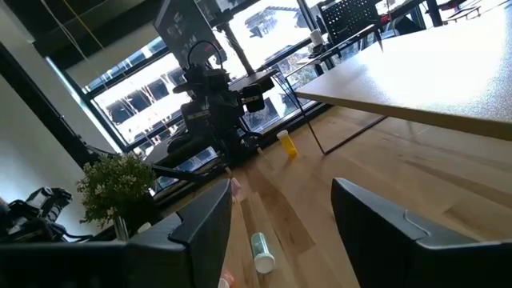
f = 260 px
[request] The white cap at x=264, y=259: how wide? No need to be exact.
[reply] About 26 millimeters
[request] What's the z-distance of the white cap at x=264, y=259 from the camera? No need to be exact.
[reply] About 333 millimeters
